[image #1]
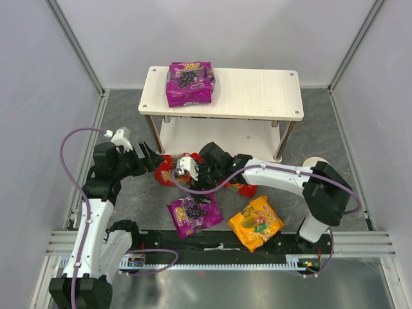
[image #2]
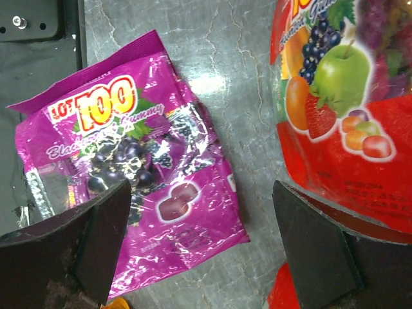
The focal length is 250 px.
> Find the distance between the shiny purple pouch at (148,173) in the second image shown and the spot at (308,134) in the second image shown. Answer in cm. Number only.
11.4
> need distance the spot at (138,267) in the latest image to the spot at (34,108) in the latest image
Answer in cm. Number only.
14.7
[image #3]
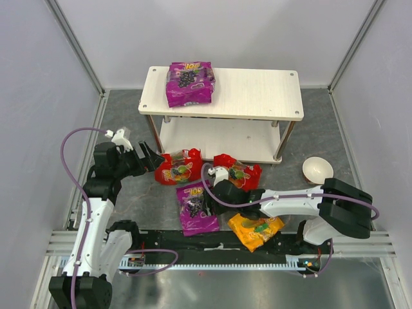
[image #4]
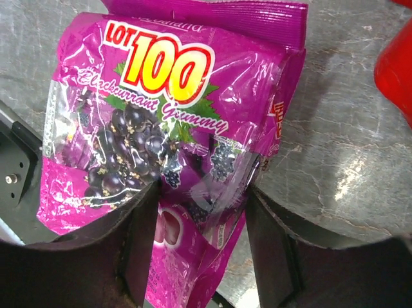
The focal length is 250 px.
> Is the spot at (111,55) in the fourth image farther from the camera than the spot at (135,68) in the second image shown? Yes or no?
no
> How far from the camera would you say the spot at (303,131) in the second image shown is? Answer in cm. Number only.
16.4
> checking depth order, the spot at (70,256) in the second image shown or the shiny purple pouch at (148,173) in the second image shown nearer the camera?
spot at (70,256) in the second image shown
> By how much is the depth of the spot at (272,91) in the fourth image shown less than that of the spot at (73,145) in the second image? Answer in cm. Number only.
8.3
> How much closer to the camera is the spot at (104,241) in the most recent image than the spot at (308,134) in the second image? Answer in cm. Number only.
8.8
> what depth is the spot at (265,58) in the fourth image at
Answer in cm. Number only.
10.1
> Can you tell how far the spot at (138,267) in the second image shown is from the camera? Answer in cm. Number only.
18.6
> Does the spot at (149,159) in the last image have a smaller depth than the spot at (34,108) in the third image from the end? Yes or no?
yes
